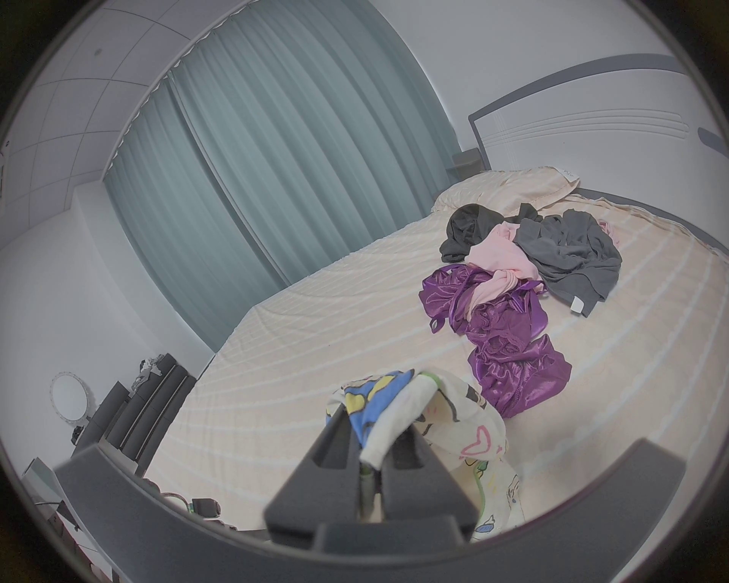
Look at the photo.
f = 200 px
Distance of pixel (512, 226) from the lens? [m] Just the number.

0.421

Depth estimate for pixel (475, 366), please. [m] Just the number.

0.266

Along the camera's optical axis, how much farther is pixel (232, 278) than pixel (405, 265)? [m] Just the number.

0.914

What's the distance from my viewpoint to pixel (332, 231)? [m] Just the number.

1.452

